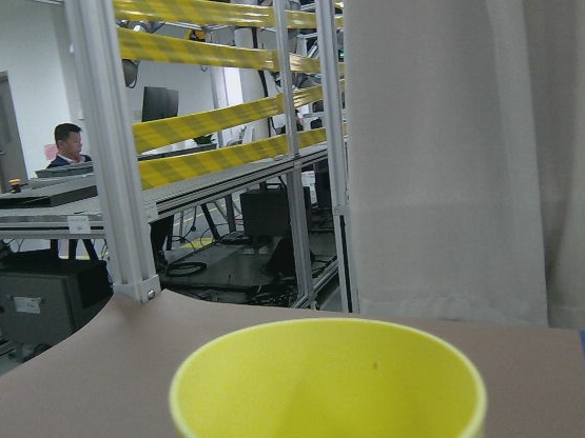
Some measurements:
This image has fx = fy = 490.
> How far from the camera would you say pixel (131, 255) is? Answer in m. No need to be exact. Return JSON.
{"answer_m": 0.48}
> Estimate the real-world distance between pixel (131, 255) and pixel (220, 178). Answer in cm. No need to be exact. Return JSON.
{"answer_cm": 126}
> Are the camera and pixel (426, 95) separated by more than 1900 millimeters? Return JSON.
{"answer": false}
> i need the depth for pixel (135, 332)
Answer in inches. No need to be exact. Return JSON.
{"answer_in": 18}
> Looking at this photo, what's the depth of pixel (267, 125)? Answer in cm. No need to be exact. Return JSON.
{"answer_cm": 225}
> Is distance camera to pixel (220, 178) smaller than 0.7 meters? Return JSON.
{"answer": false}
